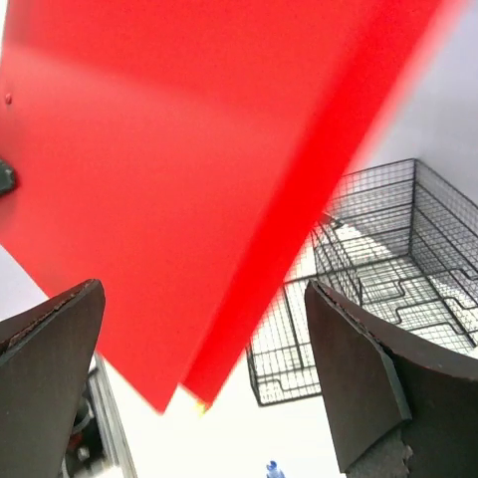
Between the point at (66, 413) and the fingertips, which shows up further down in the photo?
the point at (66, 413)

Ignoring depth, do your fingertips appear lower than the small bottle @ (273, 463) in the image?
no

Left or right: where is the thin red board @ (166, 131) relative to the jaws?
left

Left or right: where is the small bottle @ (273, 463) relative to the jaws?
right

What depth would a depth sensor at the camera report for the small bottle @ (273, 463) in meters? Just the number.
0.495

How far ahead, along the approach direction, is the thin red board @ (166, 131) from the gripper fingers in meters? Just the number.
0.088

